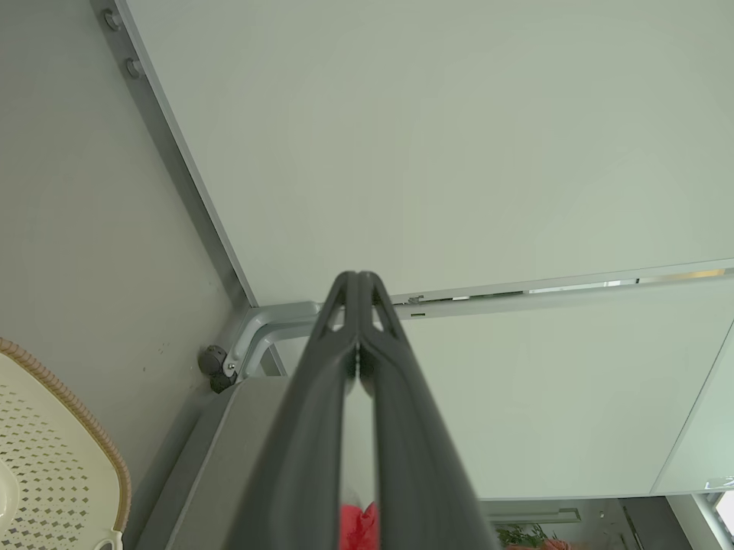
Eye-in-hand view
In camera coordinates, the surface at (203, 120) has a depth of 725 mm.
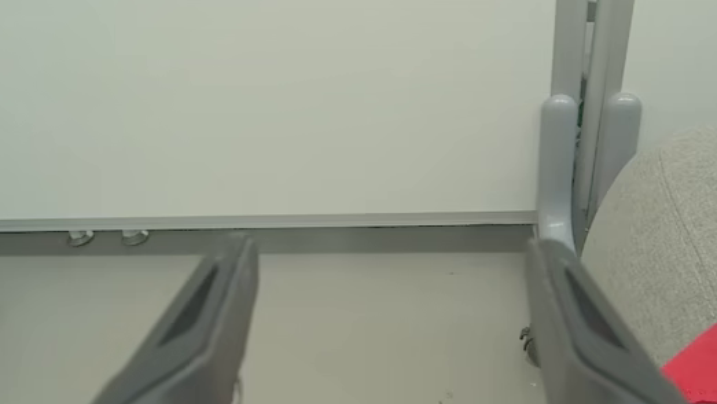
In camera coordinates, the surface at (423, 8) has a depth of 749 mm.
